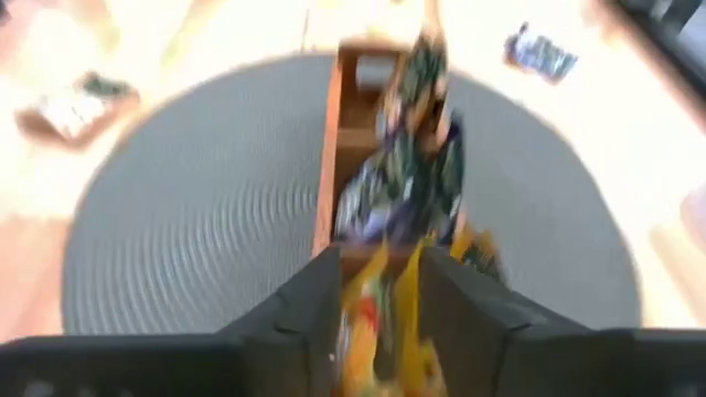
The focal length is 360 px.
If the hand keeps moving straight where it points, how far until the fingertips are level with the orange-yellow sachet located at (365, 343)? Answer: About 21 millimeters
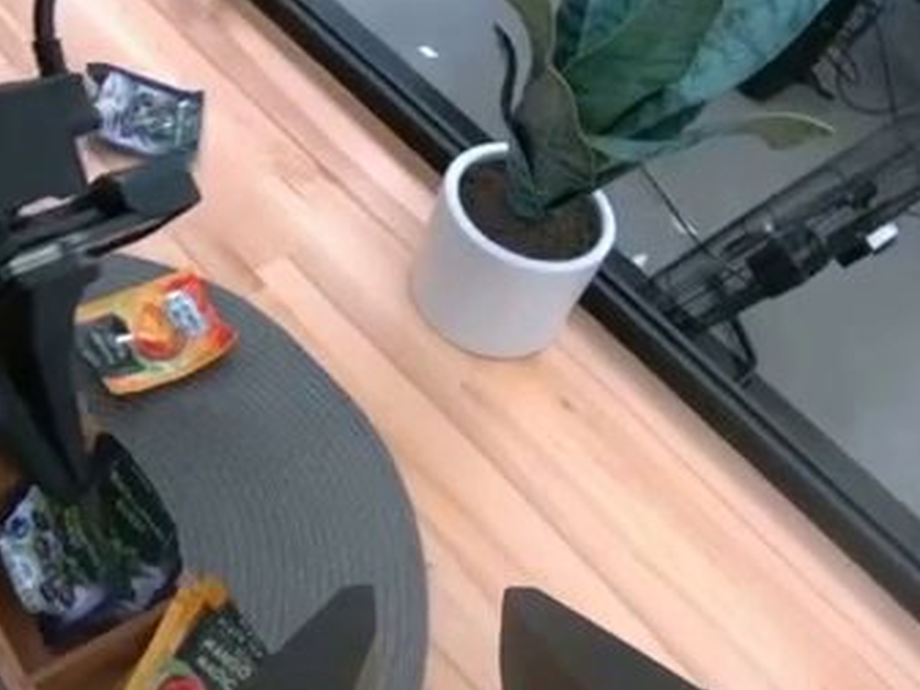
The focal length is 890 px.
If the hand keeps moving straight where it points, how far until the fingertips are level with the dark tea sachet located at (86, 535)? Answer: About 217 millimeters
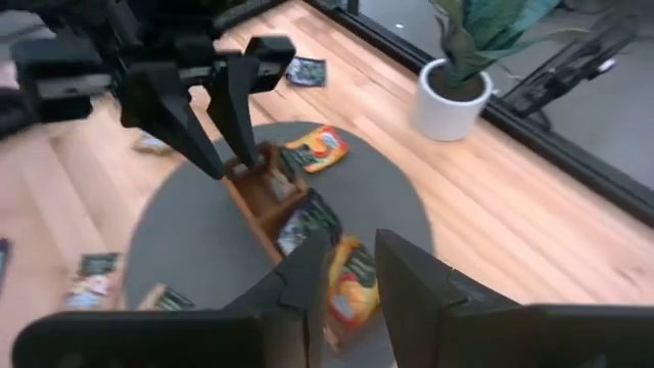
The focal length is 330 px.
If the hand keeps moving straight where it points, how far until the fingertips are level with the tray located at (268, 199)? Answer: About 301 millimeters
